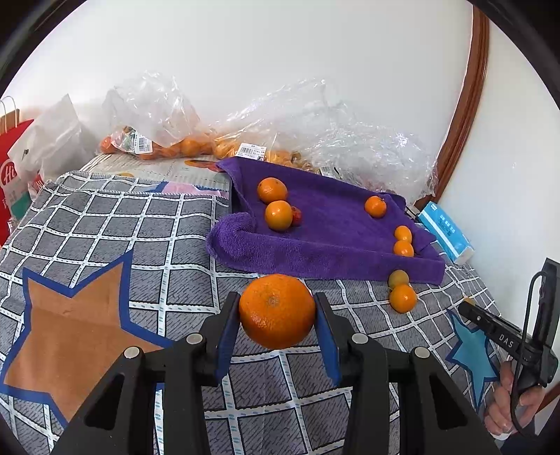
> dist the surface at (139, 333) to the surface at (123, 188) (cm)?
21.1 cm
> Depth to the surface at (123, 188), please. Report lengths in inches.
9.0 in
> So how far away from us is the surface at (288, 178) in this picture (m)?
0.349 m
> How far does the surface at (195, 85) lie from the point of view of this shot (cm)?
35.4 cm
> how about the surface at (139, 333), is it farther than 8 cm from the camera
Yes
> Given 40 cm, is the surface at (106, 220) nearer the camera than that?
Yes
